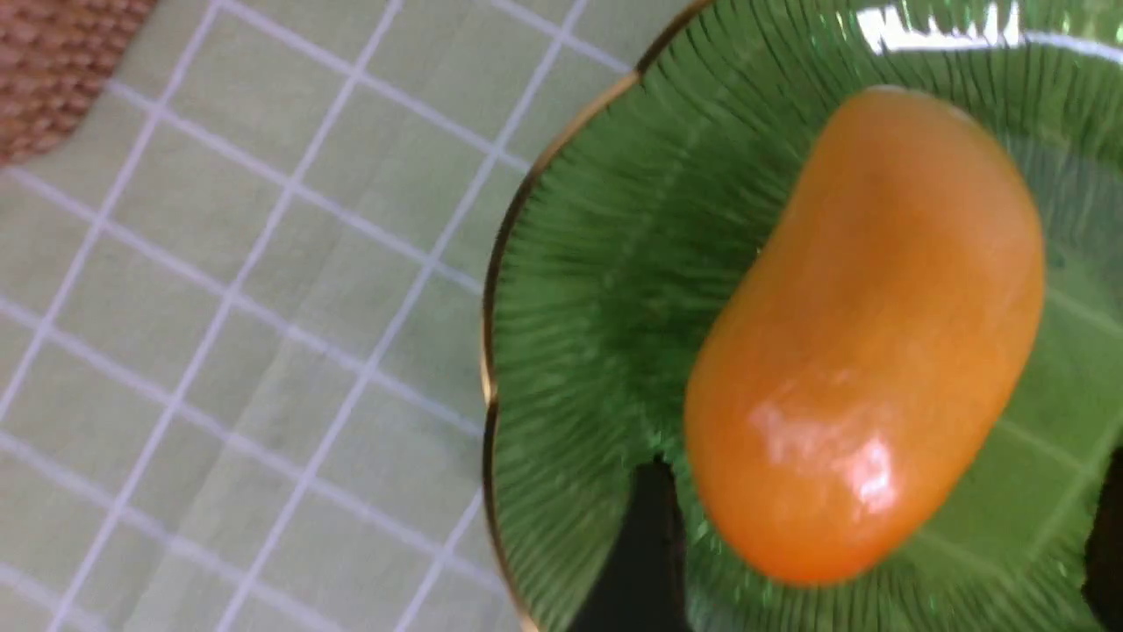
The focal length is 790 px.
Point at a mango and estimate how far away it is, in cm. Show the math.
Pixel: (868, 333)
Opposite edges: (749, 563), (987, 137)
Size in the image = √((987 - 749)² + (563 - 137)²) = 488 px
Physical size ≈ 10.2 cm
Depth = focal length × physical size / size in the image = 790 × 10.2 / 488 = 16.5 cm
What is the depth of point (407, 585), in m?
0.243
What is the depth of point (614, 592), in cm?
8.6
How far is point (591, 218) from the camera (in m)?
0.209
